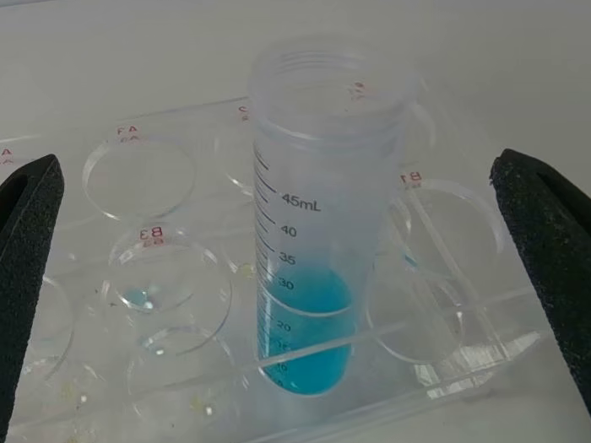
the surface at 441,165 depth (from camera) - 10.3 inches.
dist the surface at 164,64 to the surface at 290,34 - 2.9 inches.
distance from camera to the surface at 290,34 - 11.9 inches.
